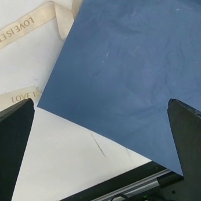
Right now, the cream ribbon at (2, 39) is 27.7 cm from the gripper tips.
